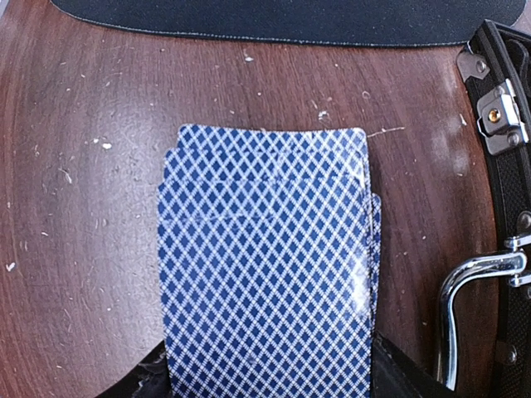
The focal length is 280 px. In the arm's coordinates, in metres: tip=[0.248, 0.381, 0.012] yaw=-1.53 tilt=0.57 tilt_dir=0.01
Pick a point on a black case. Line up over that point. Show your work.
Black case: at (506, 191)
Going straight down, the gripper lands at: (273, 348)
Error right in the image ≈ 0.101 m
Error up in the image ≈ 0.054 m
Image right, in the arm's axes = (cos(yaw), sin(yaw)) = (cos(-1.53), sin(-1.53)) = (0.041, -0.999)
Image up, in the arm's axes = (-sin(yaw), cos(yaw)) = (0.999, 0.041)
Move = error right · image right + error up · image up = 0.101 · (0.041, -0.999) + 0.054 · (0.999, 0.041) = (0.058, -0.099) m
Goal = tip + move = (0.248, 0.381) + (0.058, -0.099) = (0.306, 0.282) m
Length of the move = √(0.058² + (-0.099)²) = 0.115 m
Lined up already (within 0.02 m)? 0.115 ≥ 0.02, so no
